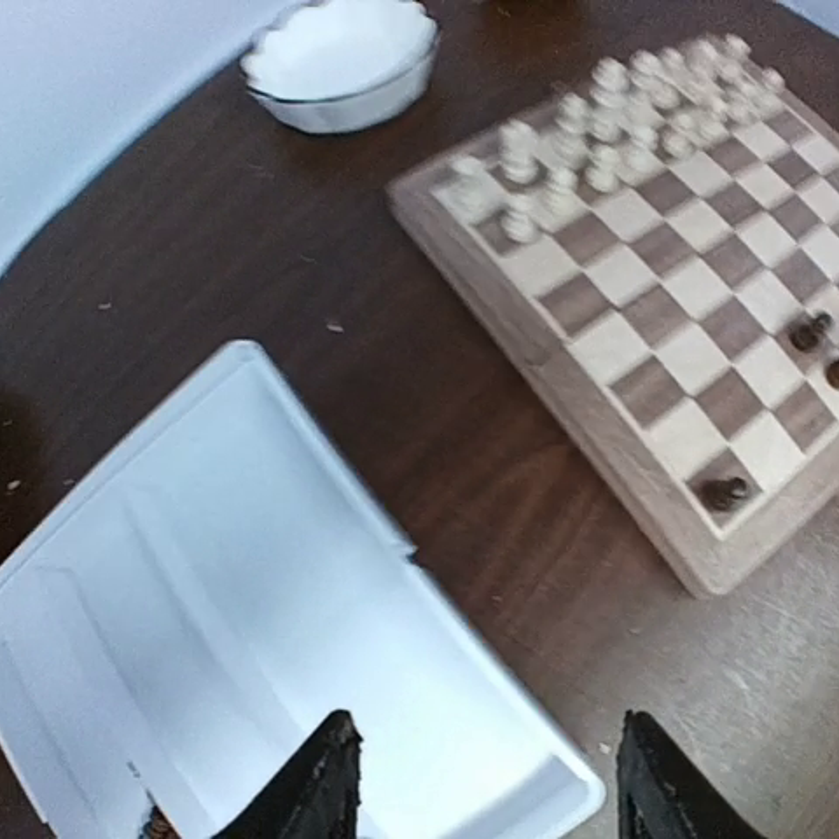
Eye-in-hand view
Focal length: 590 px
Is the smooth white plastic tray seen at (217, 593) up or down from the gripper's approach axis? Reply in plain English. To aim directly at the smooth white plastic tray seen at (217, 593), the end effector must shift, in its own frame, down.
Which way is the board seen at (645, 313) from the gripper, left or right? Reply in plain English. Compared with the jaws, the board seen at (645, 313) is off to the right.
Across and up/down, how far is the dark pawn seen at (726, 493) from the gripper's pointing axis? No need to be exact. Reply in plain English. To line the gripper up with the dark pawn seen at (726, 493) in its own frame, it should move 11 cm to the right and 5 cm down.
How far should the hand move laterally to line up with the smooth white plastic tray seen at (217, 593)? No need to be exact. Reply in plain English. The side offset from the fingertips to the smooth white plastic tray seen at (217, 593) works out to 14 cm to the left.
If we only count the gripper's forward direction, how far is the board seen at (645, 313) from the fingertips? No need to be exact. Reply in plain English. The approach depth from the fingertips to the board seen at (645, 313) is about 23 cm.
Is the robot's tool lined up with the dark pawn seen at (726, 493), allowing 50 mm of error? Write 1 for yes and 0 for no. 0
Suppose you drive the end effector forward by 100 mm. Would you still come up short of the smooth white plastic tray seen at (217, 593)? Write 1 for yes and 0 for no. 1
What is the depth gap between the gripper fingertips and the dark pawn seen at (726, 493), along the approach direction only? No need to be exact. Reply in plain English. The dark pawn seen at (726, 493) lies ahead of the gripper tips, along the gripper axis, by 17 cm.
